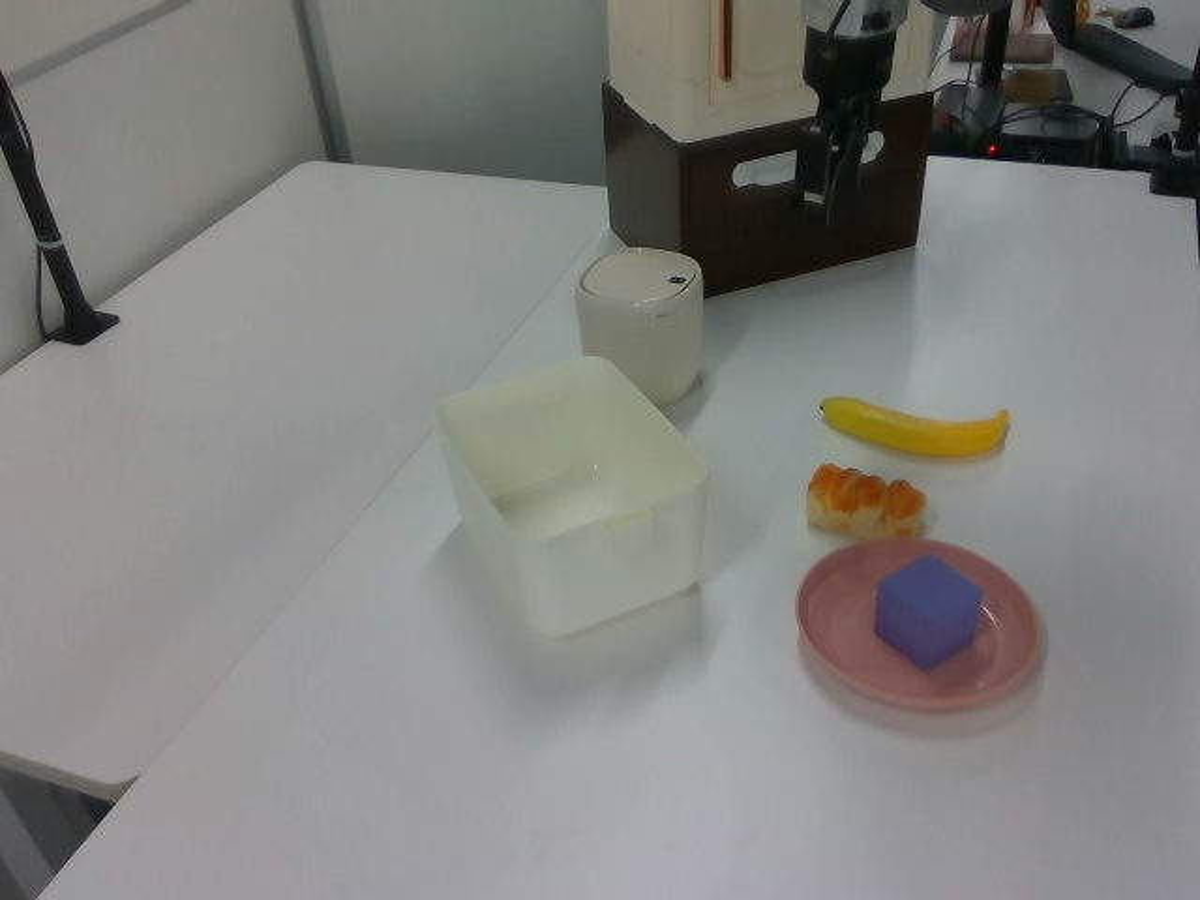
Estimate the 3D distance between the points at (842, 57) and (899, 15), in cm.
5.3
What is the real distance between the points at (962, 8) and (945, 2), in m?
0.01
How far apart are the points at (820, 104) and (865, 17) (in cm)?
8.6
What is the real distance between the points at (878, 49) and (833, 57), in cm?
3.7
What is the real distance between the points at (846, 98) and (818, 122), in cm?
3.0
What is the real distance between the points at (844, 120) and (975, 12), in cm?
18.8
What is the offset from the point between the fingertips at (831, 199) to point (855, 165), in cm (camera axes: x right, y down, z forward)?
2.4, -3.3, 0.3
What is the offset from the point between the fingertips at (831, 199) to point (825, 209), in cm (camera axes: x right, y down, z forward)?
-1.3, 1.7, -3.7
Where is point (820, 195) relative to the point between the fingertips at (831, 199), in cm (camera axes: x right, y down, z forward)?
-2.0, 0.8, -5.1
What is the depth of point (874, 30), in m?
0.92
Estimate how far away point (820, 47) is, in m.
0.95
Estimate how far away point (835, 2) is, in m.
0.91
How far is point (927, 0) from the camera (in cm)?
82.4
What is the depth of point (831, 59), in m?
0.95
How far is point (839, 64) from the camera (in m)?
0.95
